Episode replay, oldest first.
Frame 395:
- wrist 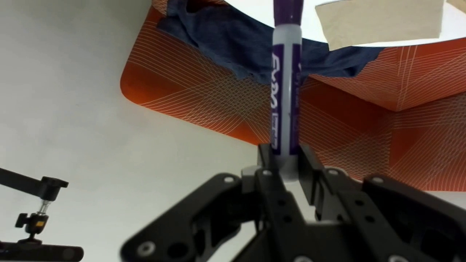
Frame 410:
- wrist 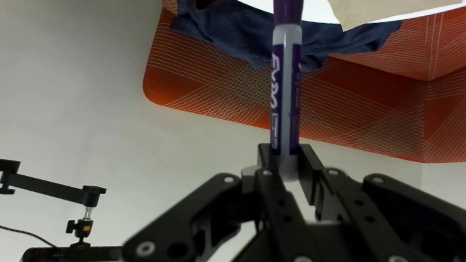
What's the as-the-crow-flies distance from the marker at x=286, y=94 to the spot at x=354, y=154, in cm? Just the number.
125.4
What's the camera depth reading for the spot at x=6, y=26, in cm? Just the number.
103.9
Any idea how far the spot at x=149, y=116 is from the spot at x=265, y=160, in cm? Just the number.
106.1
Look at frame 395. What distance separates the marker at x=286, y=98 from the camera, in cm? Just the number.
16.1
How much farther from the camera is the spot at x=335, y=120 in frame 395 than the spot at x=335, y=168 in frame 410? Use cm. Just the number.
105.0
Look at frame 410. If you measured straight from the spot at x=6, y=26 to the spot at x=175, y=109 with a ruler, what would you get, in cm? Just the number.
71.6
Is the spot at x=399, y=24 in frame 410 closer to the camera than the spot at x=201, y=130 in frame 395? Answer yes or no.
yes
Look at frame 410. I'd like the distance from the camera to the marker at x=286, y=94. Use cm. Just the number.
16.2
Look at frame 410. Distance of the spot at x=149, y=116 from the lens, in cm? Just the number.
113.5
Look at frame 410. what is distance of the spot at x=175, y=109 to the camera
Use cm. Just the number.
115.0
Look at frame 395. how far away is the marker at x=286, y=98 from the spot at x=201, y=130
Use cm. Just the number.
102.8
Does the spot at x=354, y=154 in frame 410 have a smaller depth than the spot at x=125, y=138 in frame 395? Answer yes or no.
no
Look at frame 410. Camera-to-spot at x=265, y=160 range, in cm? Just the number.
14.7
